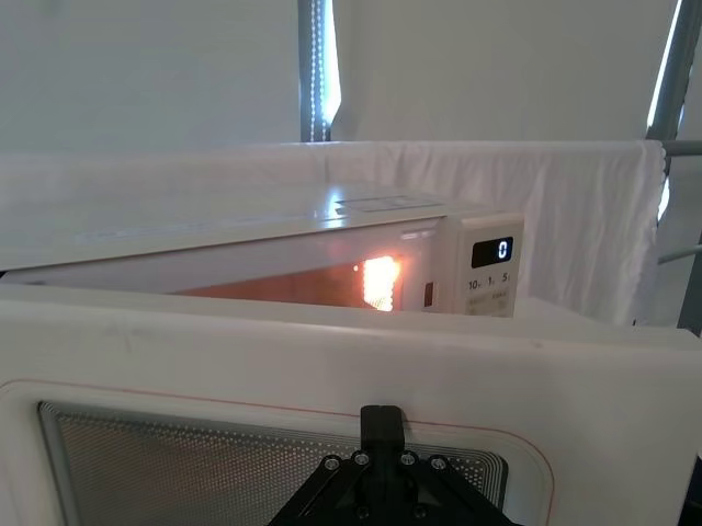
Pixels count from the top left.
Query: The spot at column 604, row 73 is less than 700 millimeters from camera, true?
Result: no
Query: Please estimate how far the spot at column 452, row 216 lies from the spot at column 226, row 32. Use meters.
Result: 0.628 meters
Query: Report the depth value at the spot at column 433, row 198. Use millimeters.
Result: 464 millimeters
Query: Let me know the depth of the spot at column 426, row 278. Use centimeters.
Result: 37.5 centimeters
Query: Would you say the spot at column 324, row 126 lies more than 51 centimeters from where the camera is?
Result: yes
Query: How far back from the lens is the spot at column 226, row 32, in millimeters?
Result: 775 millimeters
